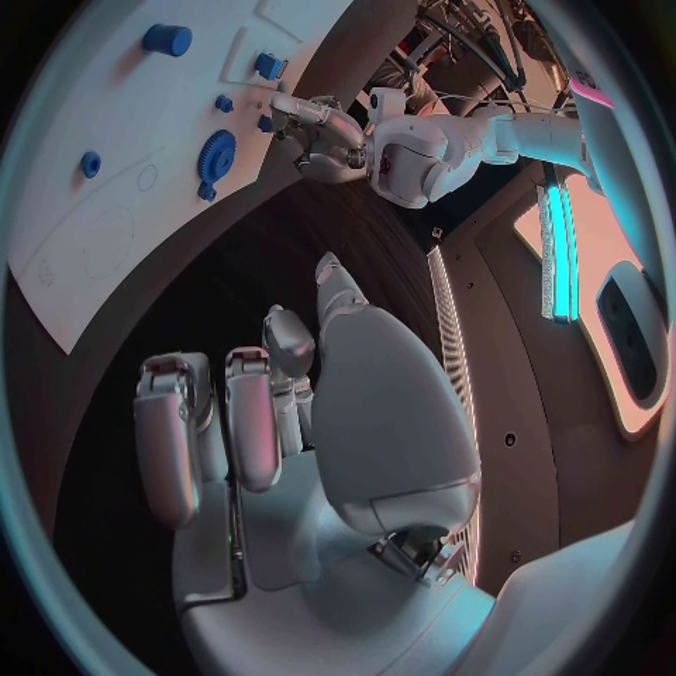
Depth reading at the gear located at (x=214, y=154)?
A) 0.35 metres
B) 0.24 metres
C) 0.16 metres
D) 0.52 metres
C) 0.16 metres
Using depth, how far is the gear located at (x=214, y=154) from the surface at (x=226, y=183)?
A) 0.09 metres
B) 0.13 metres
A) 0.09 metres
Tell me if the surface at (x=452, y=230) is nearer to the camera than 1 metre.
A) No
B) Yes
A) No
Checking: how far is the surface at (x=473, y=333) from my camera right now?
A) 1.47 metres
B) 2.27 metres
A) 1.47 metres
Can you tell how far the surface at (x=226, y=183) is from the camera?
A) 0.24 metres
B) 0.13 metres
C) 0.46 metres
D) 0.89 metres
A) 0.24 metres
